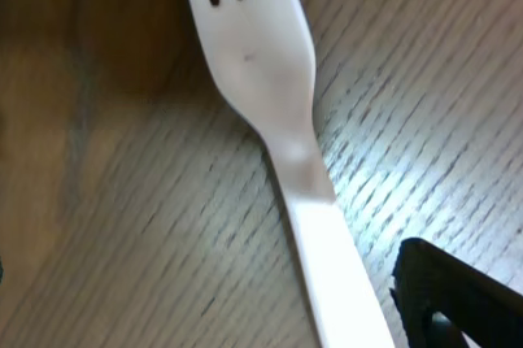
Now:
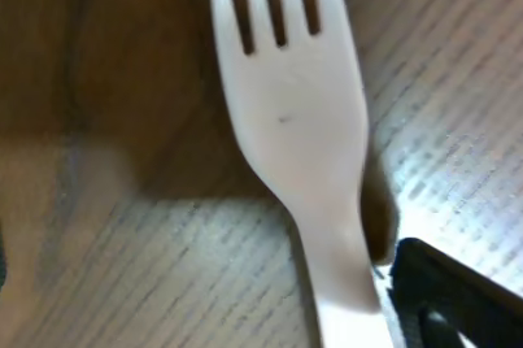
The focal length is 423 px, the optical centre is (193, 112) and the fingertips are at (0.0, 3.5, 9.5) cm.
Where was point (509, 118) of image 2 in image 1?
[433, 47]
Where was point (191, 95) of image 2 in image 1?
[173, 43]
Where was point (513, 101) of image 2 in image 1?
[434, 33]
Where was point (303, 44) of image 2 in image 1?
out of view
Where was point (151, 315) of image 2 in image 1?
[156, 237]
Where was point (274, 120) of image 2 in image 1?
[240, 58]
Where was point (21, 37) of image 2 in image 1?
[38, 4]
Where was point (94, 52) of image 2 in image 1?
[95, 12]
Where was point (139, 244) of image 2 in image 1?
[141, 174]
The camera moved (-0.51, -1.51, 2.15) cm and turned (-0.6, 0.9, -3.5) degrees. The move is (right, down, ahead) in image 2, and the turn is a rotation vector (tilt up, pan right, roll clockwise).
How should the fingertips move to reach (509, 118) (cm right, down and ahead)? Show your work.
Match in image 1: (433, 47)
Lens distortion: small
Corrected for the turn = (433, 47) rotated by (0.6, -0.9, 3.5) degrees = (428, 58)
Disparity in x = 428 − 509 = -81 px
Pixels from centre = 428 − 193 = 235 px
Depth = (focal length × move right − pixels from centre × move ahead) / disparity = (423 × (-0.51) − 235 × 2.15) / (-81) = (-215.73 − 505.25) / (-81) = -720.98 / (-81) = 8.9 cm
Right of the camera = (x − centre x) × depth / focal length = (509 − 193) × 8.9 / 423 = 6.6 cm
Down from the camera = (y − centre y) × depth / focal length = (118 − 112) × 8.9 / 423 = 0.1 cm
Offset = (right, down, depth) − fingertips = (6.6, 0.1, 8.9) − (0.0, 3.5, 9.5) = (6.6, -3.4, -0.6) cm
Is that point where the fingertips would close? no
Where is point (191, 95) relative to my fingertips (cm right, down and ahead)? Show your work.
Match in image 1: (173, 43)
Lens distortion: small
Corrected for the turn = (173, 43) rotated by (0.6, -0.9, 3.5) degrees = (171, 37)
Disparity in y = 37 − 95 = -58 px
Pixels from centre = 37 − 112 = -75 px
Depth = (focal length × move down − pixels from centre × move ahead) / disparity = (423 × (-1.51) − (-75) × 2.15) / (-58) = (-638.73 − (-161.25)) / (-58) = -477.48 / (-58) = 8.2 cm
Right of the camera = (x − centre x) × depth / focal length = (191 − 193) × 8.2 / 423 = 0.0 cm
Down from the camera = (y − centre y) × depth / focal length = (95 − 112) × 8.2 / 423 = -0.3 cm
Offset = (right, down, depth) − fingertips = (0.0, -0.3, 8.2) − (0.0, 3.5, 9.5) = (0.0, -3.8, -1.3) cm
Is that point where the fingertips would close? no
